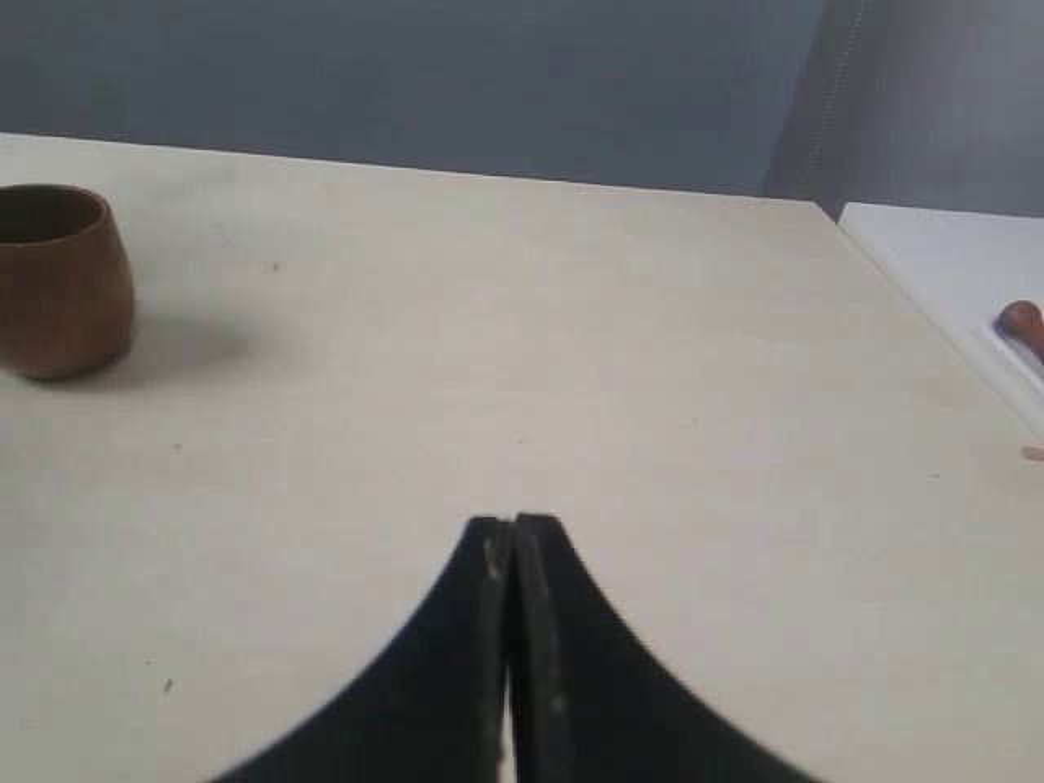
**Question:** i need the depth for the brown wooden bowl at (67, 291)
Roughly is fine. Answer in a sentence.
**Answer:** As far as I can tell, the brown wooden bowl at (67, 291) is 36 centimetres from the camera.

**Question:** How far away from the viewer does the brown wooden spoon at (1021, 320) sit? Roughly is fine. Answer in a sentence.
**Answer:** From the viewpoint of this photo, the brown wooden spoon at (1021, 320) is 51 centimetres away.

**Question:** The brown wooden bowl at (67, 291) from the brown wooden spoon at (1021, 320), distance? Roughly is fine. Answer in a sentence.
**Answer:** Taking depth into account, the brown wooden bowl at (67, 291) and the brown wooden spoon at (1021, 320) are 54 centimetres apart.

